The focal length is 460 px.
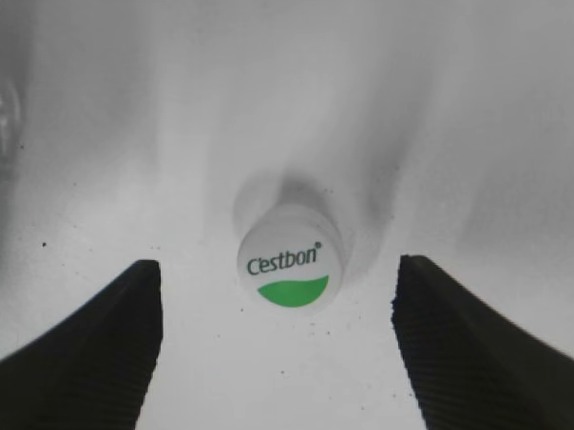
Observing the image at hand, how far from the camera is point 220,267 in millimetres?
148

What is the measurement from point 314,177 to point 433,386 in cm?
6.1

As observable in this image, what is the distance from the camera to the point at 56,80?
0.452ft

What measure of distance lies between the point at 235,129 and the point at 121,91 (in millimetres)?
36

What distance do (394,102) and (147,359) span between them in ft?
0.29

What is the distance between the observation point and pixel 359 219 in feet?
0.44

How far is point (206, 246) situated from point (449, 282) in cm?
7.5

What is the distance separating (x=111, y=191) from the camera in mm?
147

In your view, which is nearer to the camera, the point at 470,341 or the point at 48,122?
the point at 470,341

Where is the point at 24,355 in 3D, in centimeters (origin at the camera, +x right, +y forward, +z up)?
(-4.3, 7.8, -2.3)

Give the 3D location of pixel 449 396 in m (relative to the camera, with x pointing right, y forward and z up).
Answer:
(0.031, 0.092, -0.035)

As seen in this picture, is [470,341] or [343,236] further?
[343,236]

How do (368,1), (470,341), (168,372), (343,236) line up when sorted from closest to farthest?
(470,341), (368,1), (343,236), (168,372)

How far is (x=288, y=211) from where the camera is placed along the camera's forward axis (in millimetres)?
133

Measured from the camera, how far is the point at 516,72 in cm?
11.3

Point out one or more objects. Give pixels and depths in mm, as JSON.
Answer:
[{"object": "cap", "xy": [290, 260], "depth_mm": 130}]

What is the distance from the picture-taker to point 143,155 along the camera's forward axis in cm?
14.0

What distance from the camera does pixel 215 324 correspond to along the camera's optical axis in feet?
0.51
